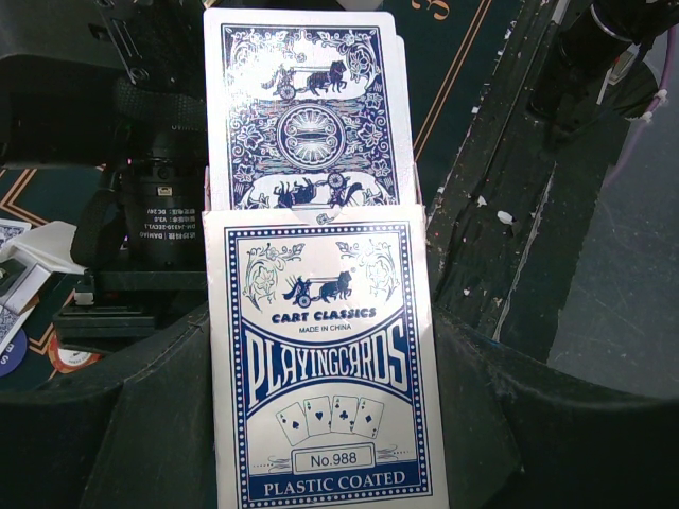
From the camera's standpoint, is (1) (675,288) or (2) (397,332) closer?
(2) (397,332)

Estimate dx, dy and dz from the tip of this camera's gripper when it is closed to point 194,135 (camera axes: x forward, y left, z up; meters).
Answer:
(0.050, 0.064, 0.077)

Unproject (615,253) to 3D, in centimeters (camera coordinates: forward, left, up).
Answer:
(42.8, -29.6, 0.4)

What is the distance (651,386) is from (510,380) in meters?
0.442

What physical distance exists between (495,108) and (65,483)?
19.75 inches

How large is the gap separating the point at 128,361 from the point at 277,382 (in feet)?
0.108

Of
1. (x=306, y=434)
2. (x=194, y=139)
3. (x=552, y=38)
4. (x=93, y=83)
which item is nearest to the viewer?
(x=306, y=434)

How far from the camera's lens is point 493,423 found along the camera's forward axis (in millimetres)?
32

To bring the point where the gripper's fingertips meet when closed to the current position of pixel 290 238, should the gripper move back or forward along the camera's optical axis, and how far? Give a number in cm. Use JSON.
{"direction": "back", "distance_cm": 2.8}

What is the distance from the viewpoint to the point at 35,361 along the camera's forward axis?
341 millimetres

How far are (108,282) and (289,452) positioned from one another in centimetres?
17.0

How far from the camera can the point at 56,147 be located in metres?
0.174

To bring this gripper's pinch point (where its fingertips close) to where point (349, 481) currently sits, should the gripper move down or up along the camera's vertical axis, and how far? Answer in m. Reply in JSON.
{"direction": "down", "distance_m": 0.041}

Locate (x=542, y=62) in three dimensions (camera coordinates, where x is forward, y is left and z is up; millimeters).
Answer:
(475, -244, 226)

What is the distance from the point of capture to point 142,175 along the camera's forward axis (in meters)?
0.202

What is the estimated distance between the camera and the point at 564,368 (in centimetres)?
39.4

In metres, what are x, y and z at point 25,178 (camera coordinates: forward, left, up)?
(0.376, 0.280, 0.073)

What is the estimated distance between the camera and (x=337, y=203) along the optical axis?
0.418 ft

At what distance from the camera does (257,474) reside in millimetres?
61

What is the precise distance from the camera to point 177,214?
21.0cm

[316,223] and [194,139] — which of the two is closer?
[316,223]

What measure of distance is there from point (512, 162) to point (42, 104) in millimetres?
419

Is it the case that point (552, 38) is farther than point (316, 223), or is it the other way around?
point (552, 38)

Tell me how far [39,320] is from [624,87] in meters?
0.656

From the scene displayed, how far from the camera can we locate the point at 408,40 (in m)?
0.457

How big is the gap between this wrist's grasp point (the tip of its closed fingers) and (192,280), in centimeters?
9.0

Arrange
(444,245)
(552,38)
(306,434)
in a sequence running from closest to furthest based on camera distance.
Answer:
1. (306,434)
2. (444,245)
3. (552,38)
